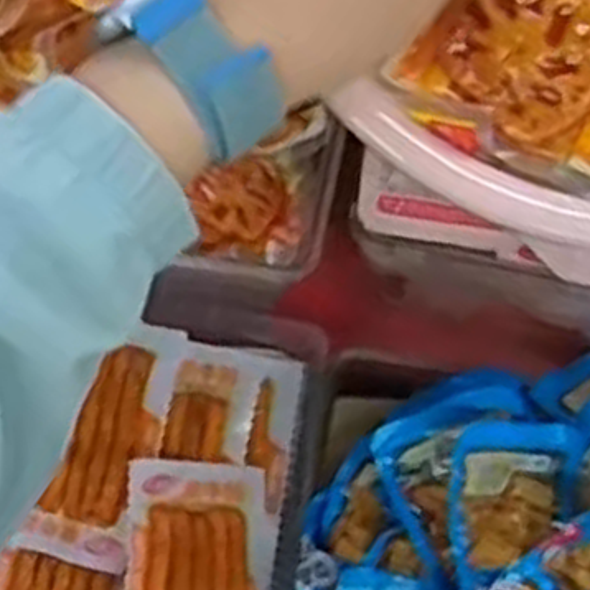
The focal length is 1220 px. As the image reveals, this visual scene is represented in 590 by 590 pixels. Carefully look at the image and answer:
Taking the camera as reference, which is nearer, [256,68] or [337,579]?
[256,68]

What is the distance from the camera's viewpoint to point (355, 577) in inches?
22.17

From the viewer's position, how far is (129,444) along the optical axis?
1.911 ft

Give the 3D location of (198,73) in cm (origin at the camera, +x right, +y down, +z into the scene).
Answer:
(-2.9, -6.7, 37.1)

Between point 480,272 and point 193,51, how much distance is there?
0.210 m

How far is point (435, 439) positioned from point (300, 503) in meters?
0.078

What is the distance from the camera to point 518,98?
43.9 cm

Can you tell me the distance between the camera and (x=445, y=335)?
655mm

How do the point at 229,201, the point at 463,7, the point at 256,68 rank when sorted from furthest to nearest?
the point at 229,201 → the point at 463,7 → the point at 256,68

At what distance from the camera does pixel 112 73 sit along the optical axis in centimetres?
38.2

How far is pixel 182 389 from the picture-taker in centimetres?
59.3

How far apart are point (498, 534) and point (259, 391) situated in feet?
0.451

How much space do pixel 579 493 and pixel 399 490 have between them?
0.081m

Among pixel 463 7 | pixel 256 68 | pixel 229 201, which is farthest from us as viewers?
pixel 229 201

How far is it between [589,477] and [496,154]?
7.35 inches

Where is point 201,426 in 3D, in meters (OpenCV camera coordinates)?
(-0.045, 0.064, 0.591)

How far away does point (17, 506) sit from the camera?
398 millimetres

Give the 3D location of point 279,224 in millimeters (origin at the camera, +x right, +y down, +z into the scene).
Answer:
(-7, -32, 565)

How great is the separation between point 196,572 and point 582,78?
28.5cm

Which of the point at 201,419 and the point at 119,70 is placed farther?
the point at 201,419

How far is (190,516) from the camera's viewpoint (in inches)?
22.57

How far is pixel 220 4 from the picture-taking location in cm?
38.4
